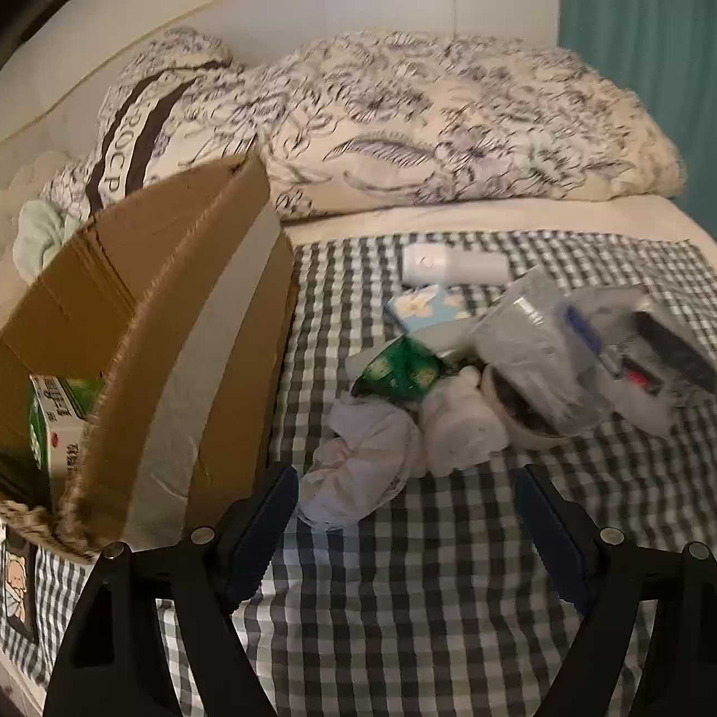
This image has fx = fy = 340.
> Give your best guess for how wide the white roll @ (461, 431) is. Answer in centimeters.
About 4.5 centimeters
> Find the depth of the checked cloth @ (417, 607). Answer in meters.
About 0.161 meters
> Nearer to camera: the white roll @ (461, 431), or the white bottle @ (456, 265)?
The white roll
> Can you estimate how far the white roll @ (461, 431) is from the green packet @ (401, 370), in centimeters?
About 5.1 centimeters
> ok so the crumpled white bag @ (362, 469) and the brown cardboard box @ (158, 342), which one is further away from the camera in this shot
The crumpled white bag
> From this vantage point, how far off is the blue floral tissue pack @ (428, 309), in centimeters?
About 27.0 centimeters
